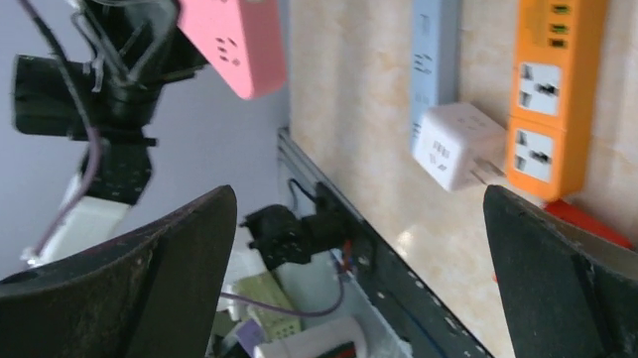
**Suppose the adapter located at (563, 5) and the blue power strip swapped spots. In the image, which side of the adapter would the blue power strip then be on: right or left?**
right

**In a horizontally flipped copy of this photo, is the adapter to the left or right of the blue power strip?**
left

